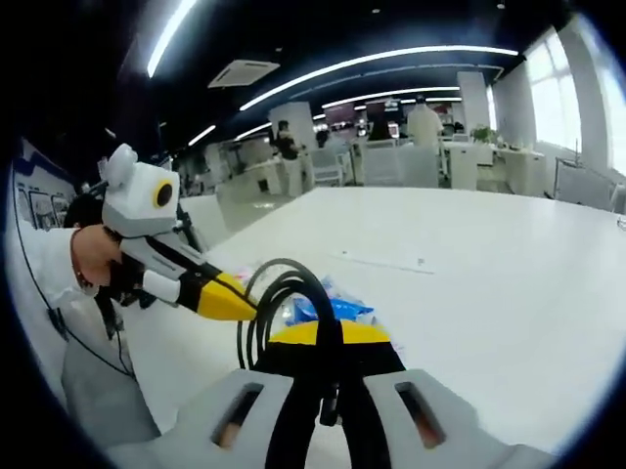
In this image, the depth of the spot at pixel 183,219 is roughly 73 centimetres.
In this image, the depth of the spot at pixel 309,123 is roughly 509 centimetres.
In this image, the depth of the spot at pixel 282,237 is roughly 70 centimetres.
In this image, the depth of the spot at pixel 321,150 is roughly 305 centimetres.
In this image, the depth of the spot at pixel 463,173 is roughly 234 centimetres.
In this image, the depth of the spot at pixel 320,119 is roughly 497 centimetres.
